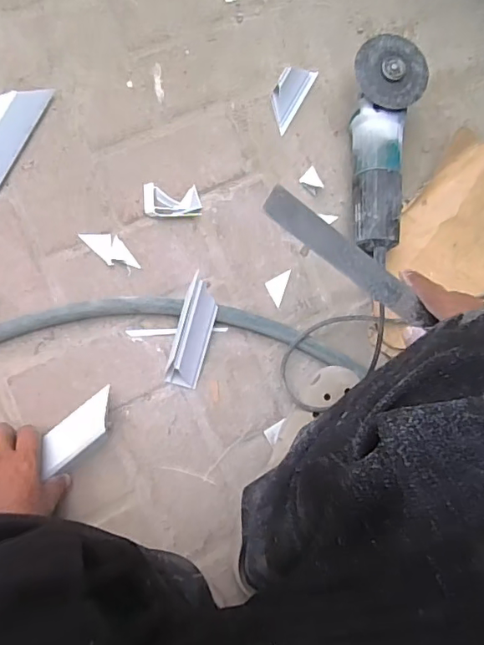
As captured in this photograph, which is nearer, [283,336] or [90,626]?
[90,626]

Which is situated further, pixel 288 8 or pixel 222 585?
pixel 288 8

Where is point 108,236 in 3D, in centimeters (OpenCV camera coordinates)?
(-17.1, -10.9, 67.0)

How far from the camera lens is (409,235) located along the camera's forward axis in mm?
727

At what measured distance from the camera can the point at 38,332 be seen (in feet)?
2.114

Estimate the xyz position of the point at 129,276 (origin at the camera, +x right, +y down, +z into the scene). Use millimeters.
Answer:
(-145, -59, 672)

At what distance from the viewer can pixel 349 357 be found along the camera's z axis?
66.4 centimetres

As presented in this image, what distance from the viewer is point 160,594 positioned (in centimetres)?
39.0

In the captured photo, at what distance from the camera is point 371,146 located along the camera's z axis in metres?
0.677

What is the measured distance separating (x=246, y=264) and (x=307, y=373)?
0.543 ft

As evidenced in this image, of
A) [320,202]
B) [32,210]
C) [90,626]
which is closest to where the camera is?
[90,626]

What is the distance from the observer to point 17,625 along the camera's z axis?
244 mm

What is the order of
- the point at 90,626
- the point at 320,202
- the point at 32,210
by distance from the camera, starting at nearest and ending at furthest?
1. the point at 90,626
2. the point at 32,210
3. the point at 320,202

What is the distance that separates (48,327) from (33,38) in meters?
0.369

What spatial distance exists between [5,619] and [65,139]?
1.870 feet

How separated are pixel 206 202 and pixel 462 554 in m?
0.537

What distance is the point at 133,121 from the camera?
68.8 centimetres

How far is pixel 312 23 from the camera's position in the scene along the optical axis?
2.522ft

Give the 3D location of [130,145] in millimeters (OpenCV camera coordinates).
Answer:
(-145, -229, 683)

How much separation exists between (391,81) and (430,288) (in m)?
0.300

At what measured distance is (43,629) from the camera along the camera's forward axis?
25.3 centimetres

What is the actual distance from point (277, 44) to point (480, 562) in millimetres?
708

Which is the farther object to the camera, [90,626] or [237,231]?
[237,231]
